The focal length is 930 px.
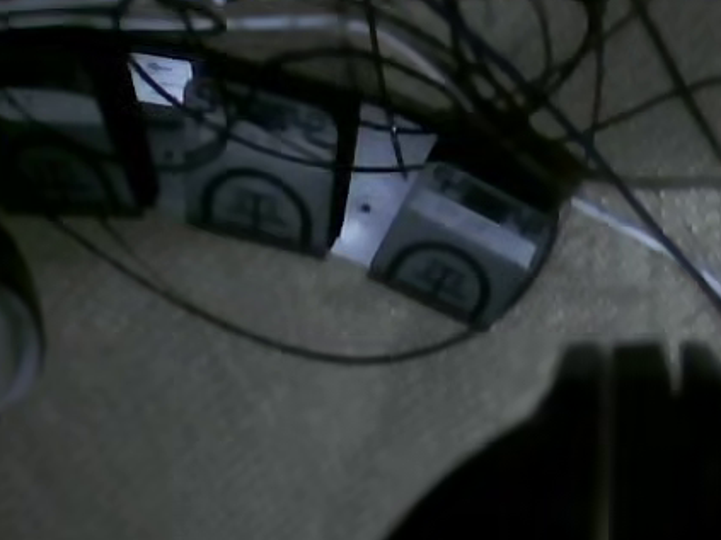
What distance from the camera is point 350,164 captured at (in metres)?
0.64

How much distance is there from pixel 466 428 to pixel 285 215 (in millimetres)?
240

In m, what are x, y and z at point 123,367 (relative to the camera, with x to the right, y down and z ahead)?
(-0.189, 0.085, 0.854)

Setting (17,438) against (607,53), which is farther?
(17,438)

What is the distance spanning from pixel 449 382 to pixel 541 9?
29.9 centimetres

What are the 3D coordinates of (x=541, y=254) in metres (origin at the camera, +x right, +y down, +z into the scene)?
(0.117, -0.012, 0.610)

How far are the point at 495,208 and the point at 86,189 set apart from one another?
26.9cm

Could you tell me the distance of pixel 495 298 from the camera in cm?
62.7

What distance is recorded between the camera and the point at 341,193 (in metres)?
0.65

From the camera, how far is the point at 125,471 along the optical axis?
2.969 feet

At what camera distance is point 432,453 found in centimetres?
80.3

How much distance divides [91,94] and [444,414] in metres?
0.34

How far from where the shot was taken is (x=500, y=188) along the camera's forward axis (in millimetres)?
614

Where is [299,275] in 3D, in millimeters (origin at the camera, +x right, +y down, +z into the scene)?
(-43, 6, 763)

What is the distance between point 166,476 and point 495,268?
1.385 feet

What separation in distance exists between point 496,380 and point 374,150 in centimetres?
21.7

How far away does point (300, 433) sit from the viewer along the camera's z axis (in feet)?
2.73

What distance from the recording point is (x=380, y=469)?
82.5 cm

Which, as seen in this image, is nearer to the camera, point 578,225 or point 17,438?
point 578,225

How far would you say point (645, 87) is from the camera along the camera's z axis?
0.63m
